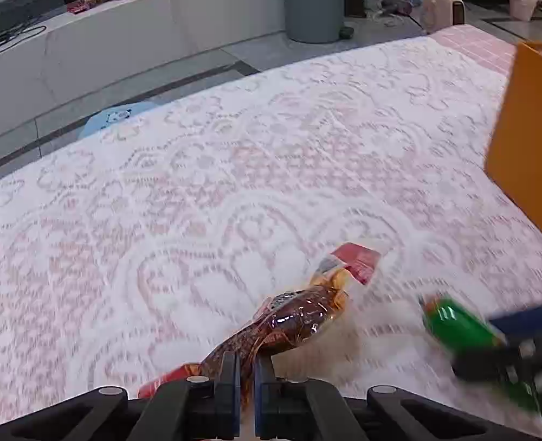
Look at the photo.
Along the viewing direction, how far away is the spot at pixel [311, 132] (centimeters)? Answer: Approximately 35.0 centimeters.
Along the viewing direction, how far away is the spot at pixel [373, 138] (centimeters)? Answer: Approximately 34.0 centimeters.
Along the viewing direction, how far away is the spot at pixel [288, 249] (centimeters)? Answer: Approximately 25.7 centimeters.
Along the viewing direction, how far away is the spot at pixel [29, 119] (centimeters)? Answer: Approximately 129.6 centimeters.
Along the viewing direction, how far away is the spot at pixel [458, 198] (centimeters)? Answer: Approximately 28.3 centimeters.
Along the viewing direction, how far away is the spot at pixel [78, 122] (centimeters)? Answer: Approximately 124.8 centimeters.
